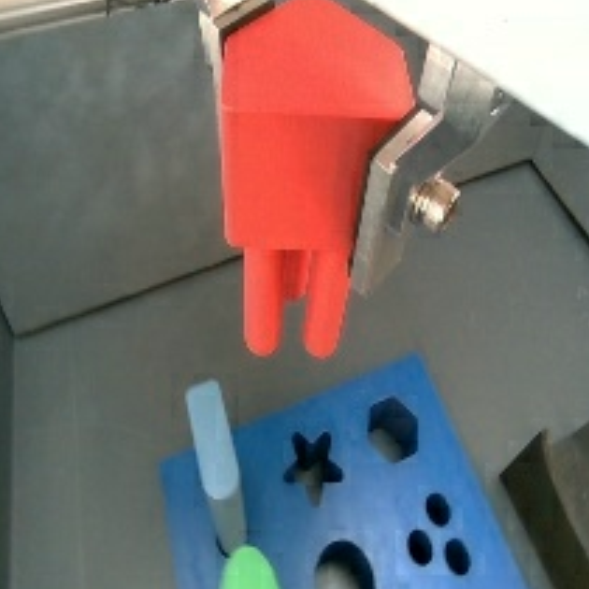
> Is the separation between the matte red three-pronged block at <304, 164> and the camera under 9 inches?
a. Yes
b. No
a.
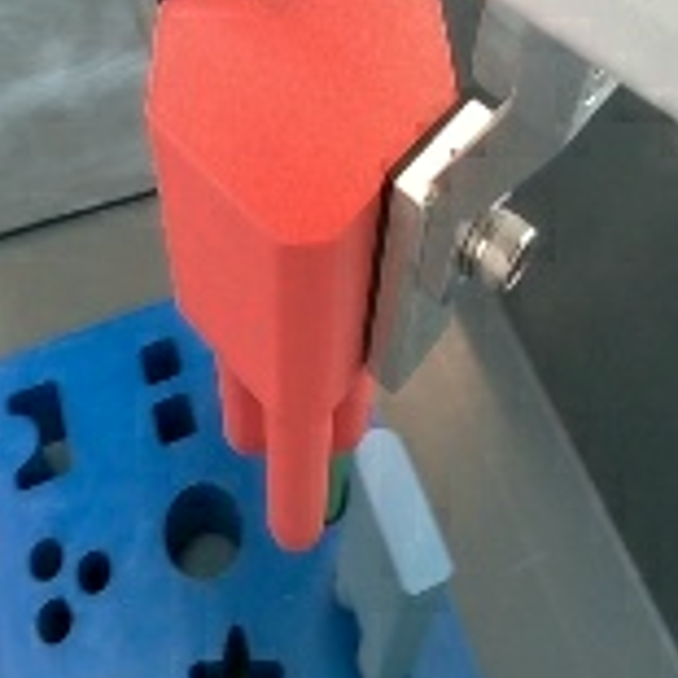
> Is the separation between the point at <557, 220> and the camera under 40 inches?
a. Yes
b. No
a.
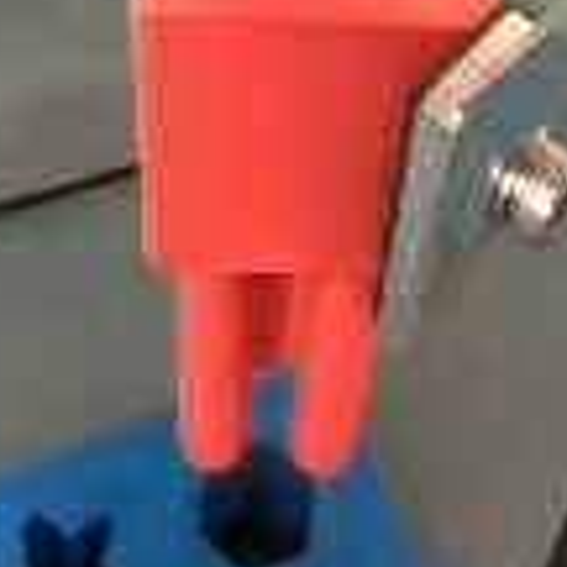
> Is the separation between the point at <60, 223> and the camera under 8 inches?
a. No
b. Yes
a.
